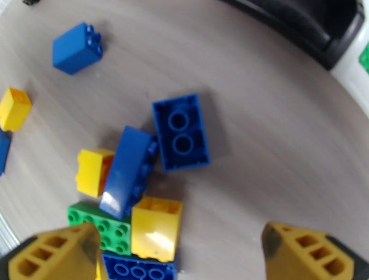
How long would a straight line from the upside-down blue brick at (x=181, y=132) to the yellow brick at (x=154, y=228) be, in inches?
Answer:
~2.7 inches.
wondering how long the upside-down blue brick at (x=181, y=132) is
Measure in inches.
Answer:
~1.9 inches.
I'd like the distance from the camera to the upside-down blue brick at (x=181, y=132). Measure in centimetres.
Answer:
~13.3 centimetres.
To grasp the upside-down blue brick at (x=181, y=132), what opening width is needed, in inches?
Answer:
~1.2 inches.
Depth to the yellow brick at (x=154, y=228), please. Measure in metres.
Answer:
~0.120 metres.
